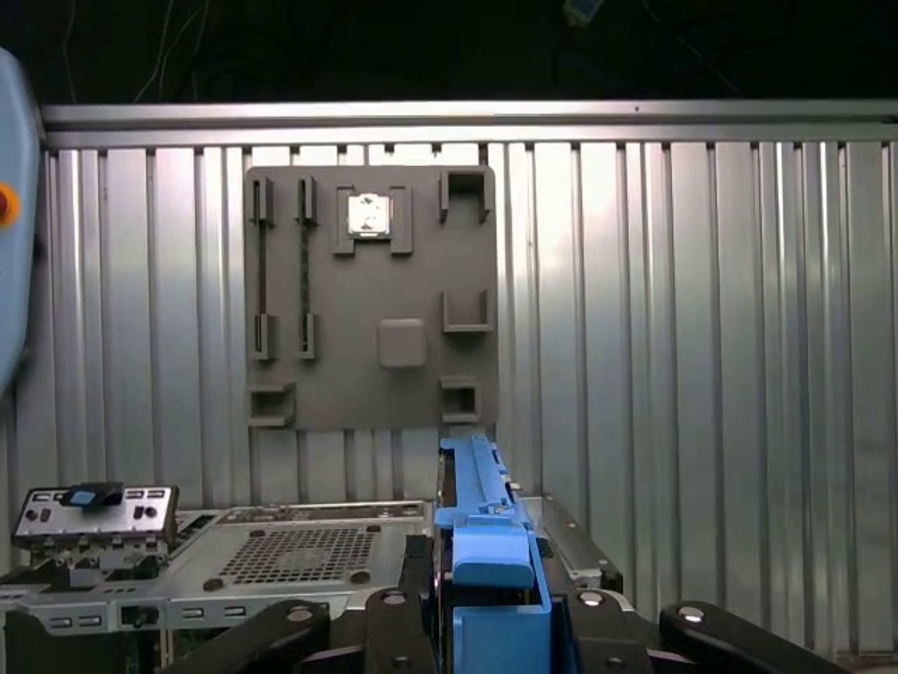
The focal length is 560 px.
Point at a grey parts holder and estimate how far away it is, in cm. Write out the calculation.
Location: (369, 267)
Opposite edges: (369, 167), (372, 427)
Span in pixels = √((372 − 369)² + (427 − 167)²) = 260 px
Real span ≈ 21.4 cm
Distance = focal length × real span ÷ span in pixels = 560 × 21.4 ÷ 260 = 46.1 cm
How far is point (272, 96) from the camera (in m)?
1.290
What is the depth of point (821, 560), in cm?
47.9
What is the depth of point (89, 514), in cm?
32.8
